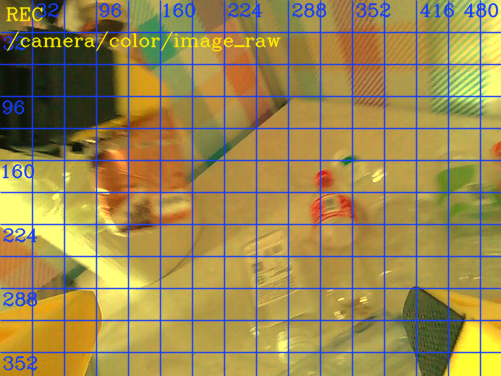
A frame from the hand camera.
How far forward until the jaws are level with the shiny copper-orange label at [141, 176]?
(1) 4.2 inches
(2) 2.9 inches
1

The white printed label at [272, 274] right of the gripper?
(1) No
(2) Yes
2

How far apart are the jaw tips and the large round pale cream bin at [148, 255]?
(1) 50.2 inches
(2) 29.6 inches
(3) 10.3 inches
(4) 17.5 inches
4

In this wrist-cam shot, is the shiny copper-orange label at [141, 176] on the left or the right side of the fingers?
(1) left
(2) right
1

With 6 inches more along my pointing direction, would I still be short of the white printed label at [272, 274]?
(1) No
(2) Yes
2

